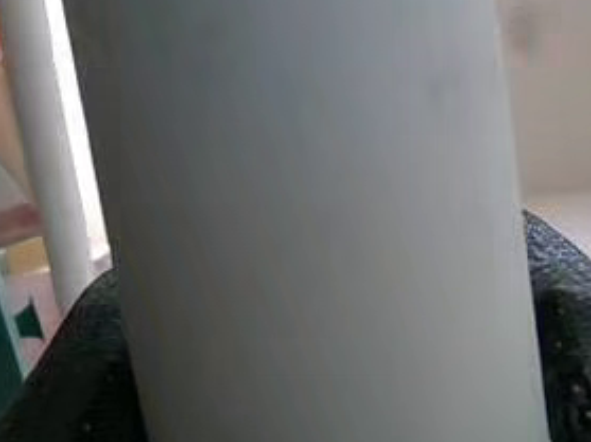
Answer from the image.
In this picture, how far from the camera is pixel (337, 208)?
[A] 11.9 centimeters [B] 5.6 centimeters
[B]

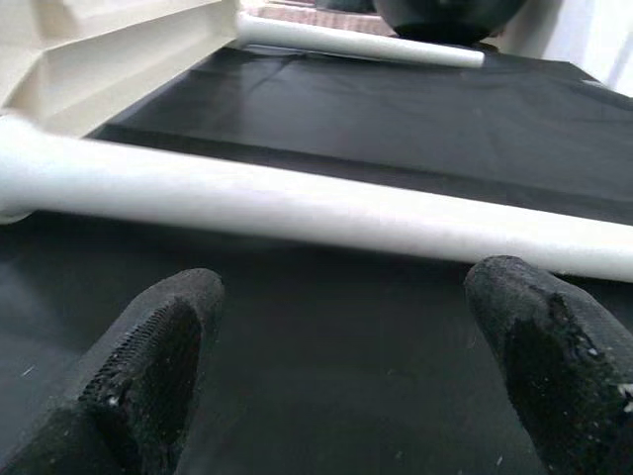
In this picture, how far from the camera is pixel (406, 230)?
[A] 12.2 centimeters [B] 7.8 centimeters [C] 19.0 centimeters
[C]

